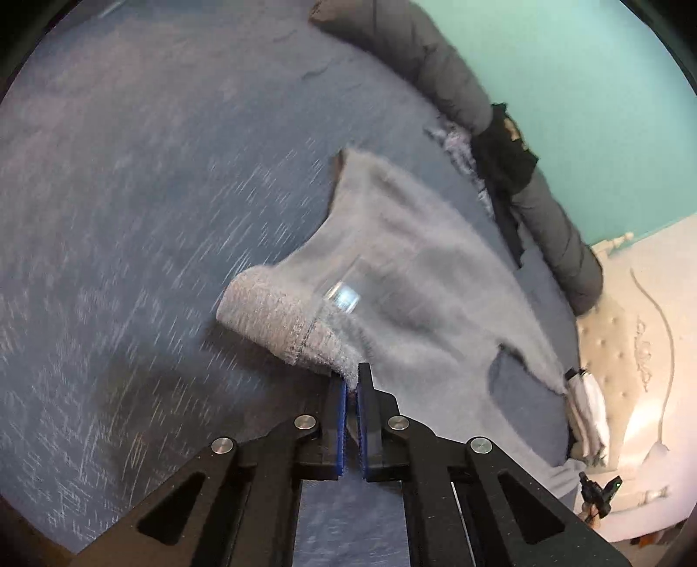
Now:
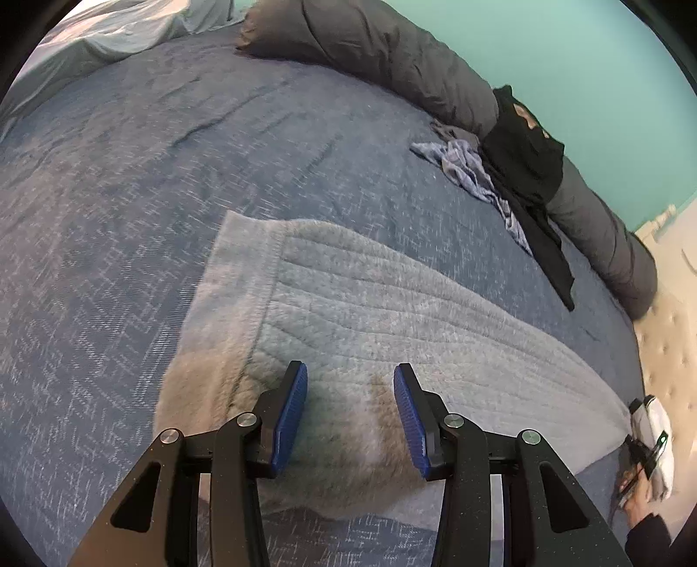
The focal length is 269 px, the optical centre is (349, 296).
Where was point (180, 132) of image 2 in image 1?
[299, 71]
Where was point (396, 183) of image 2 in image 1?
[415, 148]
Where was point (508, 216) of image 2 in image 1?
[481, 190]
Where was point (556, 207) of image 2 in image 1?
[520, 201]
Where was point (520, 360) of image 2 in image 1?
[482, 258]
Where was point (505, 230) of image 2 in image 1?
[477, 198]
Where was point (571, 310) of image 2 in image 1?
[519, 268]
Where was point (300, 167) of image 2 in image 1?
[370, 119]
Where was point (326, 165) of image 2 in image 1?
[382, 123]
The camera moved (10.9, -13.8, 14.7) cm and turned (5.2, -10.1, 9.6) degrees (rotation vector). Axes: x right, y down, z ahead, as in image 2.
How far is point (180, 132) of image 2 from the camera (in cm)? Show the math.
Same point in image 1: (299, 71)
Lens distortion: too large to triangulate
Depth by eye ≈ 21.3 cm
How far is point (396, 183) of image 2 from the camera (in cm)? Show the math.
Same point in image 1: (415, 148)
Lens distortion: too large to triangulate
Depth by eye ≈ 31.1 cm
